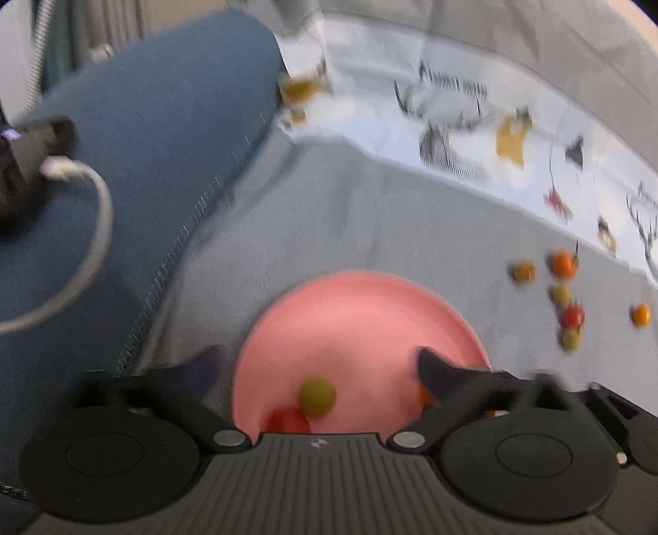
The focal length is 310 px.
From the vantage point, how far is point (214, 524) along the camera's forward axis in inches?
1.37

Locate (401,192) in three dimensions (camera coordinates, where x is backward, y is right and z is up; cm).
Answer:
(-35.3, 9.7, 10.0)

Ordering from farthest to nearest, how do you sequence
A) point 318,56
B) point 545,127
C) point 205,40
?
point 545,127 → point 318,56 → point 205,40

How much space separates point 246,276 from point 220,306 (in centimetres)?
3.5

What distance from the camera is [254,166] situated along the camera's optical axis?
339mm

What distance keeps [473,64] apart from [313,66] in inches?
10.21

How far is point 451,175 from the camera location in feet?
1.29

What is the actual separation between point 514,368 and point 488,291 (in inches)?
3.49

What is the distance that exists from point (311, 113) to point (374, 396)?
39.9 centimetres

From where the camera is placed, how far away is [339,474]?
0.05m

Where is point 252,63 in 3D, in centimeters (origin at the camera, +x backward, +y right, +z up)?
(-28.7, -8.0, 24.5)

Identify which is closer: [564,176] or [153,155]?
[153,155]

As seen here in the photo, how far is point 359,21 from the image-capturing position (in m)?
0.35

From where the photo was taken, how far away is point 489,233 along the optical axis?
1.121 ft

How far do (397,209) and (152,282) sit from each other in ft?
0.86

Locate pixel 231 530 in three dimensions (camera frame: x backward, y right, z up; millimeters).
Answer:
(-34, -14, -40)

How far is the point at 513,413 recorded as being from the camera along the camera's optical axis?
0.06 m

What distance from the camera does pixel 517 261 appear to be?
323mm

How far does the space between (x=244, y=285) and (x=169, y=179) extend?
0.10 m

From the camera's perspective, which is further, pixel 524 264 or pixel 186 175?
pixel 524 264

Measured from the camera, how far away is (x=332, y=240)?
29.3cm

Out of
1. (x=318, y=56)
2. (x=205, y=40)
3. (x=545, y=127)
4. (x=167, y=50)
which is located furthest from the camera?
(x=545, y=127)

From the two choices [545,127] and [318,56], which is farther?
[545,127]
